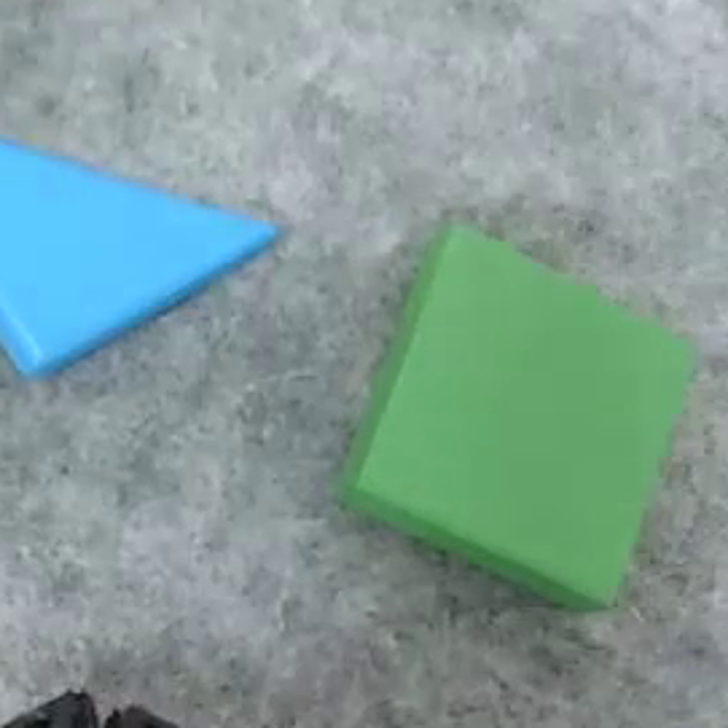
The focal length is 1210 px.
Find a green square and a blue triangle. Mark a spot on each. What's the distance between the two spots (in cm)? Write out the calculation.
Green square: at (519, 409), depth ≈ 14.3 cm
Blue triangle: at (60, 245), depth ≈ 13.6 cm
Gap across the image ≈ 5.6 cm
Depth gap = 14.3 - 13.6 = 0.7 cm
Straight-line distance = √(gap across the image² + depth gap²) = √(5.6² + 0.7²) = 5.6 cm
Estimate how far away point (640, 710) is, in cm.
15.2
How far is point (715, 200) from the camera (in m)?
0.163
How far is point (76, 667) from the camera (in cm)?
13.9
